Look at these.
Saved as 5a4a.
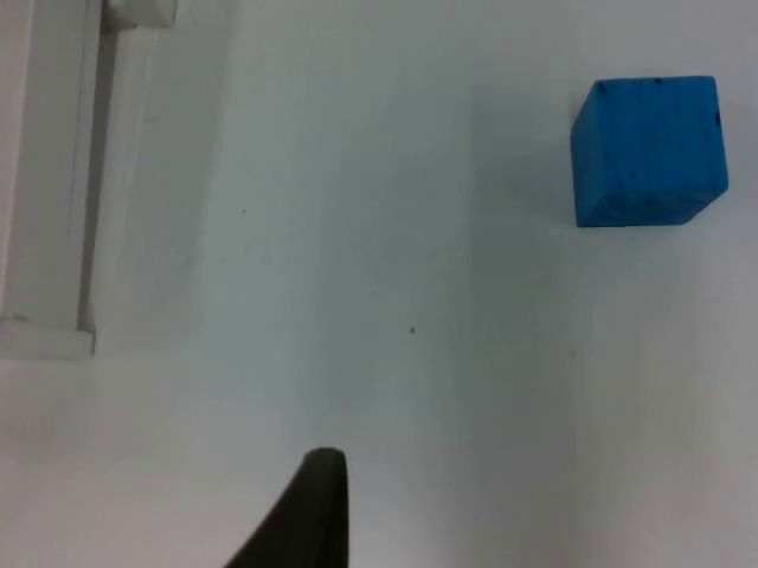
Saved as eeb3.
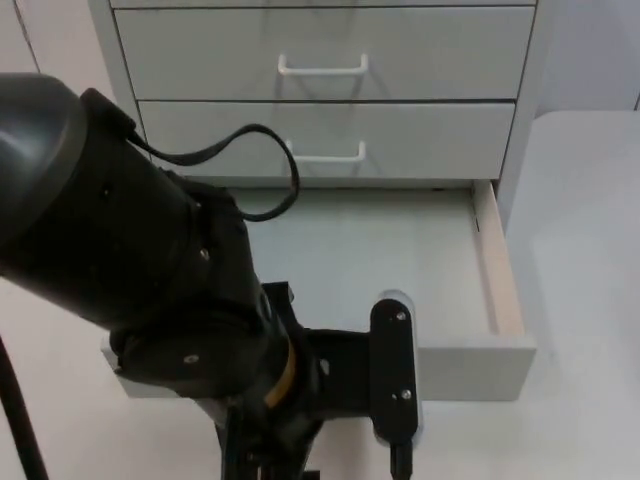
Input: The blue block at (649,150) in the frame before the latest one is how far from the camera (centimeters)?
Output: 29.2
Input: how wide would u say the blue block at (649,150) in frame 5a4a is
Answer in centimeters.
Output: 6.8
